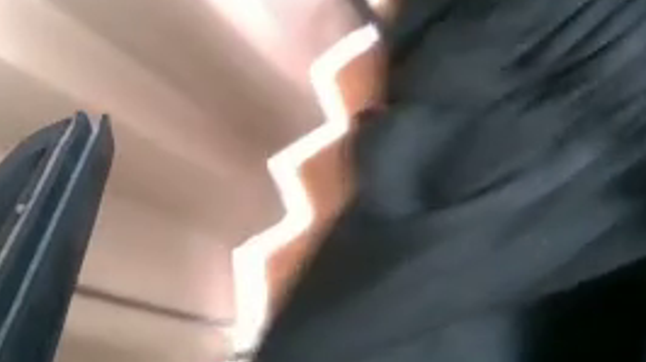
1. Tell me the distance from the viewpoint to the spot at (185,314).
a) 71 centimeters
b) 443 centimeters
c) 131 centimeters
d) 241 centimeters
c
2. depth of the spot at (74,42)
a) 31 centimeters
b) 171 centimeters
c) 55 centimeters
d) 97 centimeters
d
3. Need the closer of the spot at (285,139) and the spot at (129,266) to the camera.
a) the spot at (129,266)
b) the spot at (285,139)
a
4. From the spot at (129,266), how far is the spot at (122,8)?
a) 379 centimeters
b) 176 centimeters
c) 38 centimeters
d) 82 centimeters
c
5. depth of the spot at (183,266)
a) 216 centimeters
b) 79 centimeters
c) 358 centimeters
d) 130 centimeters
d
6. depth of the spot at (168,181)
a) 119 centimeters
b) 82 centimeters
a
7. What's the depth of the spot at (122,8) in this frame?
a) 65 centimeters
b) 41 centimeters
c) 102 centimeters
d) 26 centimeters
c
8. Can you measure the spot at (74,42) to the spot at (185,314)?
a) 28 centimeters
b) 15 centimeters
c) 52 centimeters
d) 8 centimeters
c
